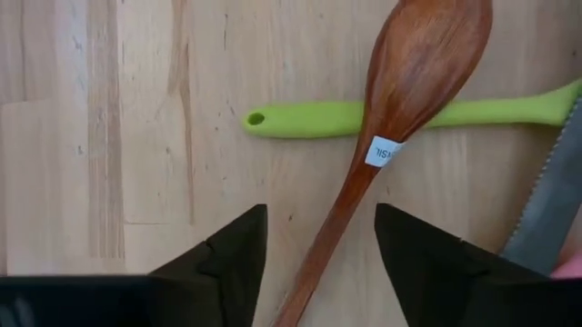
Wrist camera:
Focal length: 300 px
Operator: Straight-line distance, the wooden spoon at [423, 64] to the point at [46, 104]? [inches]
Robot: That's roughly 8.8in.
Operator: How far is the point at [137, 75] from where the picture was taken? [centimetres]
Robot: It's about 17.3cm away.
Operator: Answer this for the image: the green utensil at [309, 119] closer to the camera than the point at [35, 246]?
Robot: yes
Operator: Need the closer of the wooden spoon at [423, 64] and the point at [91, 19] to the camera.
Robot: The nearer one is the wooden spoon at [423, 64].
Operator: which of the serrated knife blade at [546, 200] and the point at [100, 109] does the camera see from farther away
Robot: The more distant is the point at [100, 109].
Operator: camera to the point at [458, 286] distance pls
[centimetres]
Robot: That's 6.1cm.
